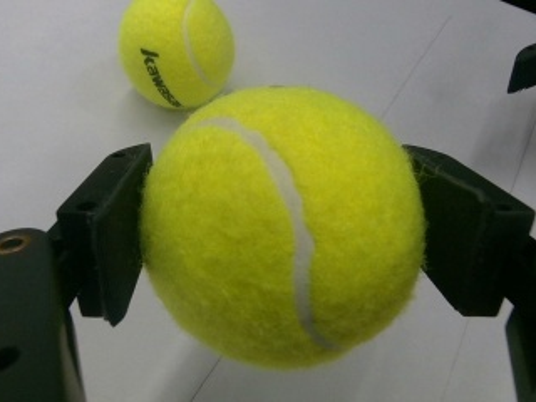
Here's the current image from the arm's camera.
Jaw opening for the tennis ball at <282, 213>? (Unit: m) Around 0.065 metres.
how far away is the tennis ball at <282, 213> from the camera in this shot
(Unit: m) Around 0.071 metres.
